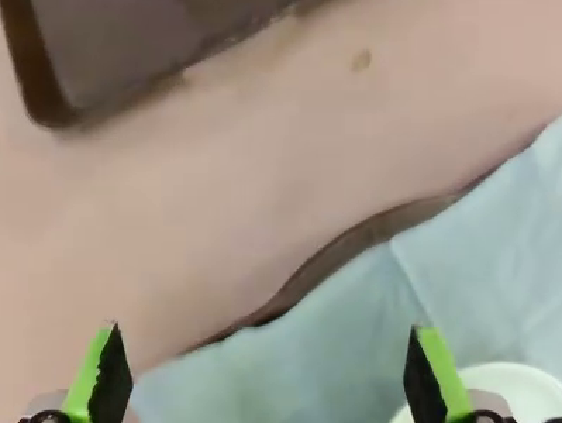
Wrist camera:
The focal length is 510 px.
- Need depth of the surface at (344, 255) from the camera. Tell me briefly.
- About 11.0 inches.
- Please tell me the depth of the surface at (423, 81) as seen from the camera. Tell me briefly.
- Maybe 11.8 inches.
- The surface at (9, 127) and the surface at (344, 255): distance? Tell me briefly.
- My estimate is 9.9 inches.
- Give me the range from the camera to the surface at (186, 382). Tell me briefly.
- The surface at (186, 382) sits about 10.2 inches away.
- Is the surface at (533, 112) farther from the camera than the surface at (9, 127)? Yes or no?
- no
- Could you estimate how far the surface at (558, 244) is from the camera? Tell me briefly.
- About 10.2 inches.
